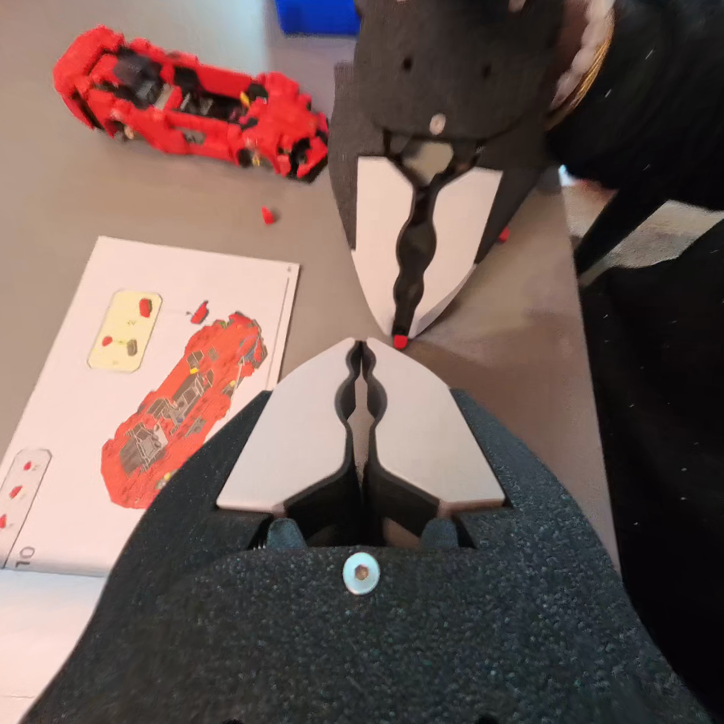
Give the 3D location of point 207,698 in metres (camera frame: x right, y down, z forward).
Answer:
(-0.019, 0.042, 0.038)

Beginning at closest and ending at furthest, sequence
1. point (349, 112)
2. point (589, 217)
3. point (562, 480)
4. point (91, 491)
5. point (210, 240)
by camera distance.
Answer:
point (349, 112)
point (91, 491)
point (562, 480)
point (210, 240)
point (589, 217)

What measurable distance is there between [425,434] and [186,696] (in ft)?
0.201

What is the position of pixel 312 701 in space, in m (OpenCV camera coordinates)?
(-0.006, 0.042, 0.038)

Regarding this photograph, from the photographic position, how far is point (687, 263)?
0.712 feet

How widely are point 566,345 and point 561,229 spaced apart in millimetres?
96

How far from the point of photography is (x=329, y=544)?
0.153 meters

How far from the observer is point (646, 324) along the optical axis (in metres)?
0.223

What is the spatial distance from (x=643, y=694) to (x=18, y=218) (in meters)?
0.326

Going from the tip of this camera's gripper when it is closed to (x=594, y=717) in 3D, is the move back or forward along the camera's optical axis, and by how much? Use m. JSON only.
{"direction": "back", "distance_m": 0.108}

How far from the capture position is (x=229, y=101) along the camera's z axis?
0.231m

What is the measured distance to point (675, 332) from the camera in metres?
0.206

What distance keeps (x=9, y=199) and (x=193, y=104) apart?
136 millimetres

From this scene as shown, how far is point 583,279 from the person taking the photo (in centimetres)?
90.5

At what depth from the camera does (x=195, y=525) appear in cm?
6.1

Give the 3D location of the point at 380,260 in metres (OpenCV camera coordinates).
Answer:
(0.010, -0.052, 0.157)

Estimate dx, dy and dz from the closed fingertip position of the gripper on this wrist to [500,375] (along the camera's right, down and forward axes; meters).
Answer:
(0.087, 0.017, 0.045)

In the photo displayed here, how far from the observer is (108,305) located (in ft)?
0.593

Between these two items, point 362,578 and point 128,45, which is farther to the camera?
point 128,45

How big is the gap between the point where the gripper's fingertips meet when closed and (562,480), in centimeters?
14.1

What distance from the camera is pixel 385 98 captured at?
0.398 feet

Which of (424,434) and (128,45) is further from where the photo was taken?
(128,45)

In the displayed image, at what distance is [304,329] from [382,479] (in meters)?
0.133

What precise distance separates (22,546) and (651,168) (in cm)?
47.2

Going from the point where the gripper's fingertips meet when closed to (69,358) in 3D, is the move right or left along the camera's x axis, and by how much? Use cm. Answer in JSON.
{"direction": "left", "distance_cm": 16.3}

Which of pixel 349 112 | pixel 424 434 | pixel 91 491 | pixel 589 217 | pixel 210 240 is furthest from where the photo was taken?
pixel 589 217

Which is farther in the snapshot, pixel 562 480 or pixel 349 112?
pixel 562 480
